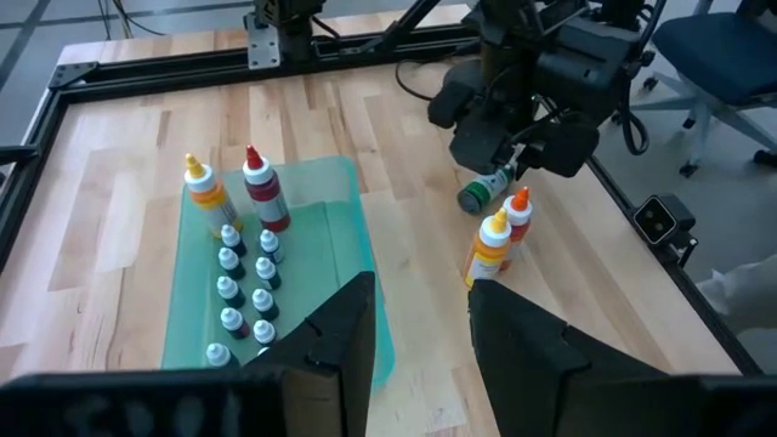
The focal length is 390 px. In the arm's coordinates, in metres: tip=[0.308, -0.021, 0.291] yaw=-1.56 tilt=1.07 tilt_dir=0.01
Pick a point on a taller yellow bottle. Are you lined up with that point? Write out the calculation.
Taller yellow bottle: pixel (209, 193)
Spot straight below the gripper: below the picture
Offset right in the picture ≈ -0.200 m
Offset up in the picture ≈ 0.230 m
Picture right, in the arm's axes = (cos(yaw), sin(yaw)) = (cos(-1.56), sin(-1.56)) = (0.011, -1.000)
Picture up, in the arm's axes = (-sin(yaw), cos(yaw)) = (1.000, 0.011)
Move = offset right × picture right + offset up × picture up = -0.200 × (0.011, -1.000) + 0.230 × (1.000, 0.011) = (0.228, 0.203) m
New position = tip + move = (0.308, -0.021) + (0.228, 0.203) = (0.536, 0.182) m
Distance to move = √(0.228² + 0.203²) = 0.305 m
Lined up (within 0.02 m)? 0.305 ≥ 0.02, so no
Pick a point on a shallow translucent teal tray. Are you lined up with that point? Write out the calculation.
Shallow translucent teal tray: pixel (324, 240)
Spot straight below the gripper: below the picture
Offset right in the picture ≈ -0.094 m
Offset up in the picture ≈ 0.231 m
Picture right, in the arm's axes = (cos(yaw), sin(yaw)) = (cos(-1.56), sin(-1.56)) = (0.011, -1.000)
Picture up, in the arm's axes = (-sin(yaw), cos(yaw)) = (1.000, 0.011)
Move = offset right × picture right + offset up × picture up = -0.094 × (0.011, -1.000) + 0.231 × (1.000, 0.011) = (0.230, 0.097) m
New position = tip + move = (0.308, -0.021) + (0.230, 0.097) = (0.538, 0.076) m
Distance to move = √(0.230² + 0.097²) = 0.250 m
Lined up (within 0.02 m)? 0.250 ≥ 0.02, so no
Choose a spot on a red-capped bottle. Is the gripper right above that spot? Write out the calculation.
Red-capped bottle: pixel (262, 183)
Spot straight below the gripper: below the picture
Offset right in the picture ≈ -0.145 m
Offset up in the picture ≈ 0.241 m
Picture right, in the arm's axes = (cos(yaw), sin(yaw)) = (cos(-1.56), sin(-1.56)) = (0.011, -1.000)
Picture up, in the arm's axes = (-sin(yaw), cos(yaw)) = (1.000, 0.011)
Move = offset right × picture right + offset up × picture up = -0.145 × (0.011, -1.000) + 0.241 × (1.000, 0.011) = (0.239, 0.148) m
New position = tip + move = (0.308, -0.021) + (0.239, 0.148) = (0.547, 0.127) m
Distance to move = √(0.239² + 0.148²) = 0.281 m
Lined up (within 0.02 m)? 0.281 ≥ 0.02, so no
